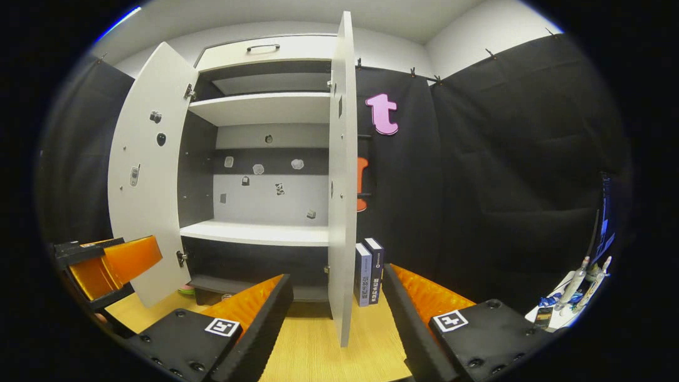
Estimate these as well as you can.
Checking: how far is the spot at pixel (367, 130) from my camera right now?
The camera is 101.4 centimeters from the spot at pixel (367, 130).
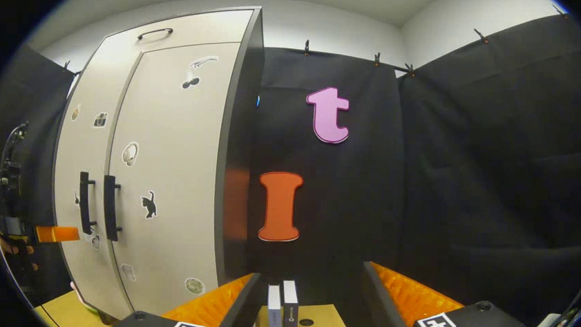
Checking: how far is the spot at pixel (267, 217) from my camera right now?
The camera is 88.7 centimeters from the spot at pixel (267, 217).
